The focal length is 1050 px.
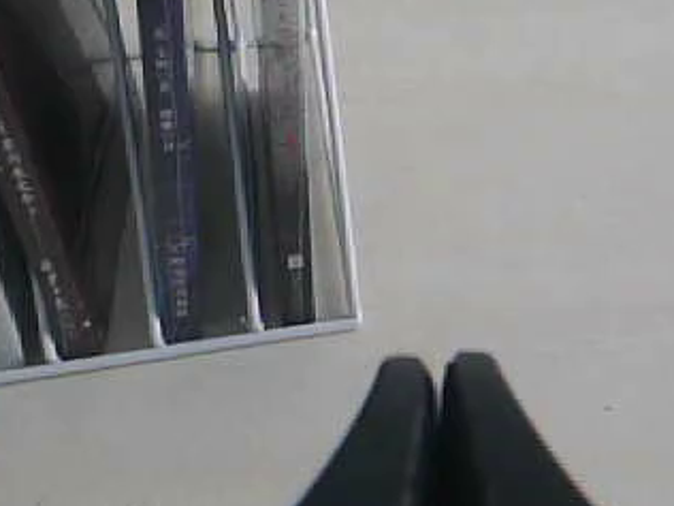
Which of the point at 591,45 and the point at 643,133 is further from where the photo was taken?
the point at 591,45

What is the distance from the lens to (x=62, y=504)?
322 mm

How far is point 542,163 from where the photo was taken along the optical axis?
42.1 centimetres

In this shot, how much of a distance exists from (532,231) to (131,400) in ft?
0.504

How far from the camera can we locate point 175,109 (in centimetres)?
30.3

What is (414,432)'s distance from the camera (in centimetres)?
9.8

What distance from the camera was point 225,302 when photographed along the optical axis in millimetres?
378

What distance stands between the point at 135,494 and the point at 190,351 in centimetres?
5.5

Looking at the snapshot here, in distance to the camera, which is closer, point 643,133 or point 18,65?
point 18,65

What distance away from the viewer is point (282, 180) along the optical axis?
0.323 metres

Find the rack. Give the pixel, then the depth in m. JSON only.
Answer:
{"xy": [109, 361], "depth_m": 0.360}

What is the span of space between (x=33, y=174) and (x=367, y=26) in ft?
0.761

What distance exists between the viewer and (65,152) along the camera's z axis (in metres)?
0.367

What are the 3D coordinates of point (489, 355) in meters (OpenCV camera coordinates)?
(0.050, 0.034, 0.347)

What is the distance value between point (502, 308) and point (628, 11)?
0.217 meters

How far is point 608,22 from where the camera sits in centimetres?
49.8

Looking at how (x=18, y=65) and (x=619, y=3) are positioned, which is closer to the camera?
(x=18, y=65)

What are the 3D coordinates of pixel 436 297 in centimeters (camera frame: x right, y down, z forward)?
(3.5, 1.6, 37.0)
